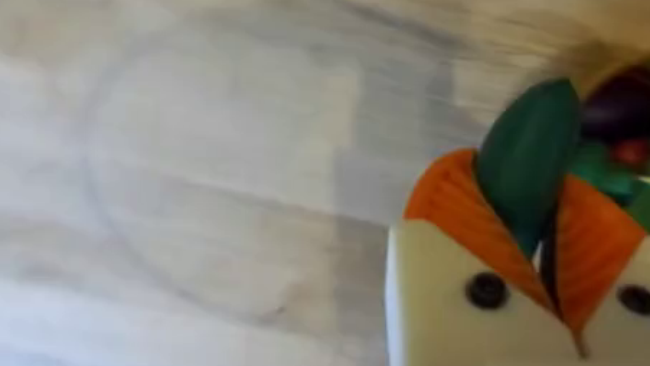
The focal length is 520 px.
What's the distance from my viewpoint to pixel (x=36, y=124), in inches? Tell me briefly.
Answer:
Maybe 14.8 inches.
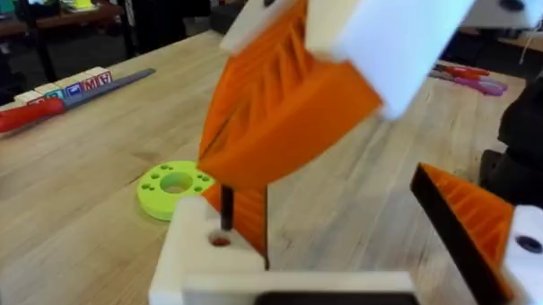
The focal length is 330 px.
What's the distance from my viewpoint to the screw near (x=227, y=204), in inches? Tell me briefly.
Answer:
Maybe 3.9 inches.
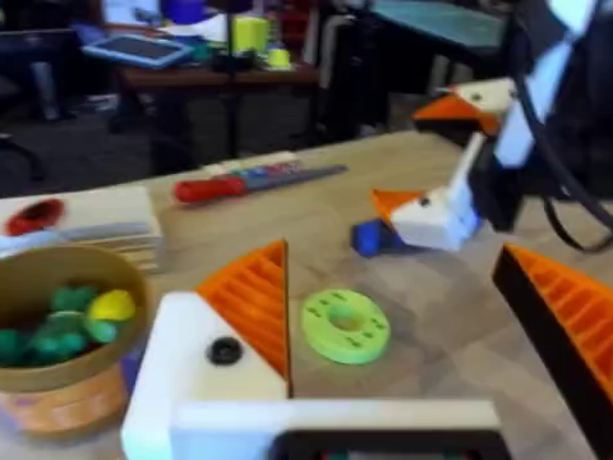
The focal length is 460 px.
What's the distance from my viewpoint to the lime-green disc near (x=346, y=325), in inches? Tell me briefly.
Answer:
Maybe 17.5 inches.
